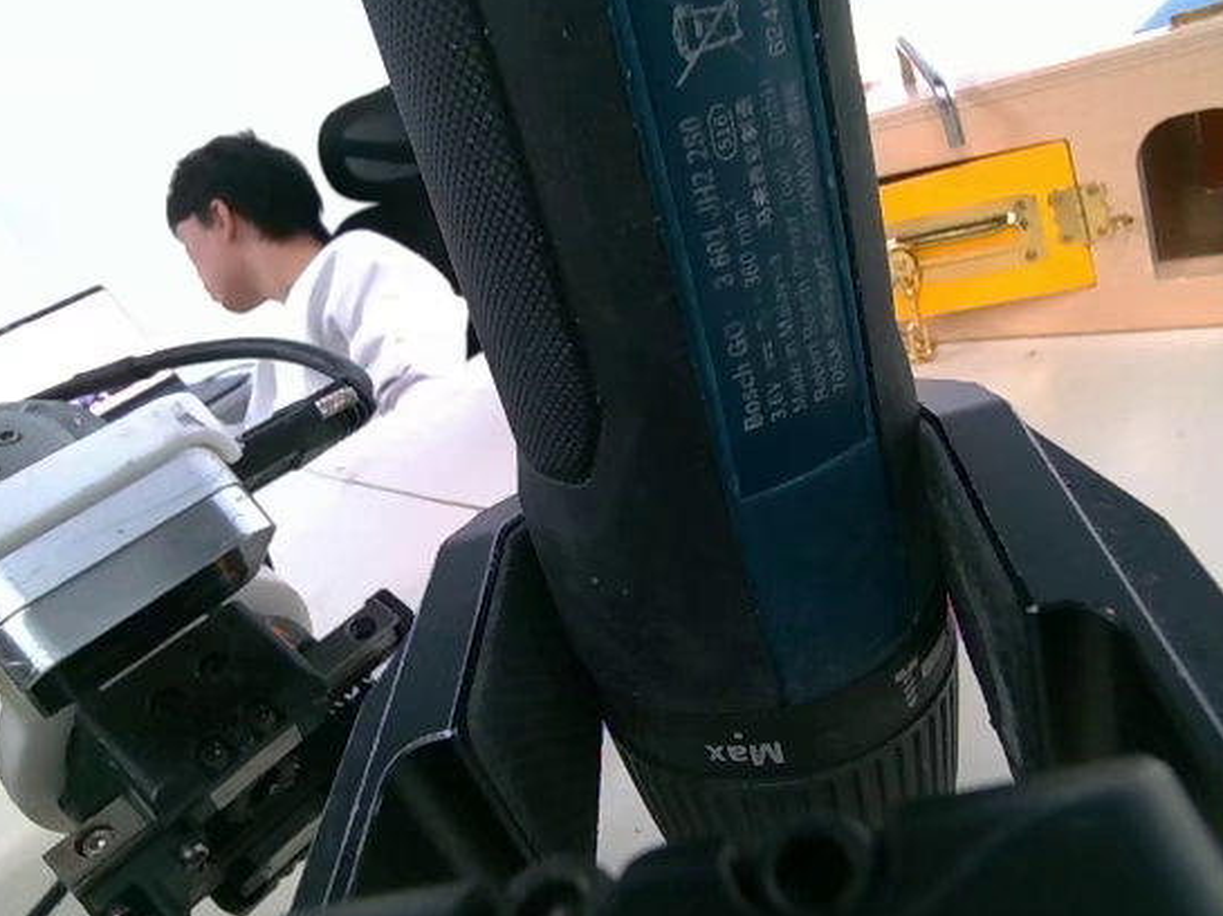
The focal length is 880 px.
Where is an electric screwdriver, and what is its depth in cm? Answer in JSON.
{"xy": [627, 86], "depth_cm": 5.8}
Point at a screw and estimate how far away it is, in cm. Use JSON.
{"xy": [93, 845], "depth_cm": 14.8}
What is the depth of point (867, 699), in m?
0.081
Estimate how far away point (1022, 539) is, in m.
0.064
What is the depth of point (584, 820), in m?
0.081
